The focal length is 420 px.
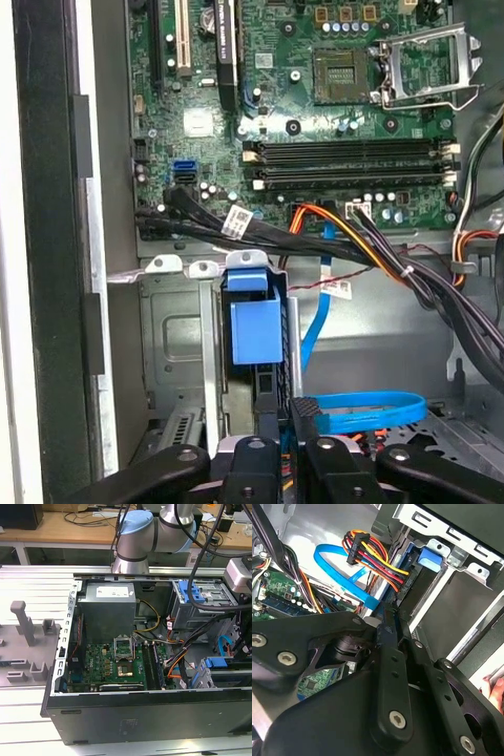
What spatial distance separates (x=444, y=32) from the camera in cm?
30.6

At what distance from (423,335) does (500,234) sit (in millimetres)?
112

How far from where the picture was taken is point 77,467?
0.155 m

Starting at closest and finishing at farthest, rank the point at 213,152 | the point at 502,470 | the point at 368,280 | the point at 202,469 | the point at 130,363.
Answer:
the point at 202,469 < the point at 502,470 < the point at 130,363 < the point at 213,152 < the point at 368,280

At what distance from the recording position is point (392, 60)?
311mm

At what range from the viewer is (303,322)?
33.5 cm

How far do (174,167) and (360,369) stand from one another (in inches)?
8.50

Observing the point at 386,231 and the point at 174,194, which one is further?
the point at 386,231

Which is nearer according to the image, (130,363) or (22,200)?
(22,200)

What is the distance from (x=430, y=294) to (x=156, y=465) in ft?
0.682

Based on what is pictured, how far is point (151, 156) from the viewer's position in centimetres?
31.1

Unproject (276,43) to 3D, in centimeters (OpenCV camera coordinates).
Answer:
(1.9, -15.8, 31.5)

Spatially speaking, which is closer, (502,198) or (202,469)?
(202,469)

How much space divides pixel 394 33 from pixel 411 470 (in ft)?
1.047

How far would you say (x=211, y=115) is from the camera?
0.313 meters

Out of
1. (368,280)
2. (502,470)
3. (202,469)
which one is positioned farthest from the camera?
(368,280)

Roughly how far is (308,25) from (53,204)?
252 millimetres

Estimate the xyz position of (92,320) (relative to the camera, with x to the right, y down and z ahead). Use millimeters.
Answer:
(-61, 26, 160)

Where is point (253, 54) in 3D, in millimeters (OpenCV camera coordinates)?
(1, -149, 315)

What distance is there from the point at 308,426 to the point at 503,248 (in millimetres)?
193

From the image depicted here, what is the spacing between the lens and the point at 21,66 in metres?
0.153

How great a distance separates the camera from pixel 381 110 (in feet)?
1.042

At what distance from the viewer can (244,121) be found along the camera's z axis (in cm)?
31.4
